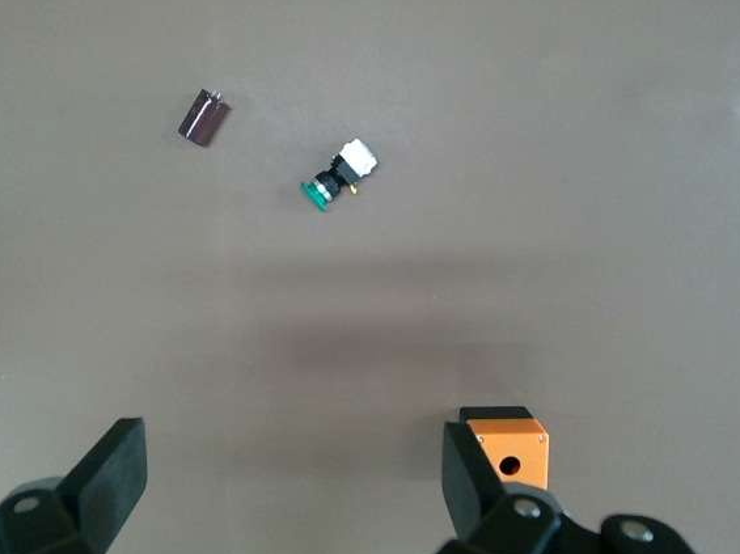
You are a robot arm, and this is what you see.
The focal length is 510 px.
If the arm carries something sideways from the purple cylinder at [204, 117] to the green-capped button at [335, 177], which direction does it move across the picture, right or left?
right
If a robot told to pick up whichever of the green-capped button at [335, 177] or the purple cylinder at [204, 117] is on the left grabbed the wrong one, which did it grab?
the green-capped button
